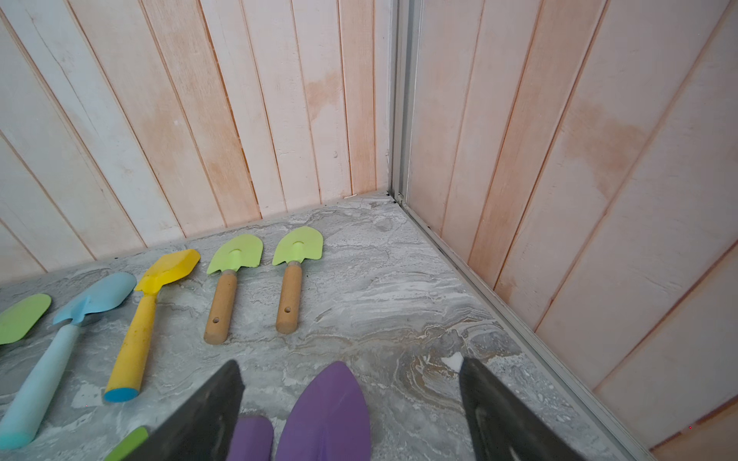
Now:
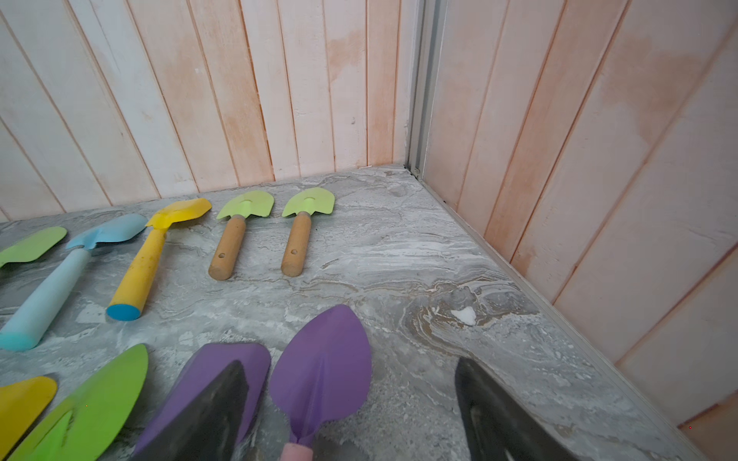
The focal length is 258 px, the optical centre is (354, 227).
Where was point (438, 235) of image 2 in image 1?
[424, 273]
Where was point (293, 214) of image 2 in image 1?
[283, 263]
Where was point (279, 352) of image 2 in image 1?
[281, 421]
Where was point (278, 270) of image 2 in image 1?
[273, 327]
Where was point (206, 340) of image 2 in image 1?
hidden
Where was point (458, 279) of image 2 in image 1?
[446, 322]
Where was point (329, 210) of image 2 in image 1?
[318, 255]
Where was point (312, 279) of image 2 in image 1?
[307, 334]
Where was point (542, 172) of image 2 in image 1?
[516, 211]
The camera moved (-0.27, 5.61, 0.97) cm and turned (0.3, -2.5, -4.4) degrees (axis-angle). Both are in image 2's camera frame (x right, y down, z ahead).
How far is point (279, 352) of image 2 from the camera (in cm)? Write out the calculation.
In image 1: (281, 421)
Lens distortion: small, but non-square pixels can throw off triangulation
Estimated depth ≈ 22.0 cm
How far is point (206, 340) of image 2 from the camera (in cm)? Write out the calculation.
In image 1: hidden, so can't triangulate
Estimated depth ≈ 23.0 cm
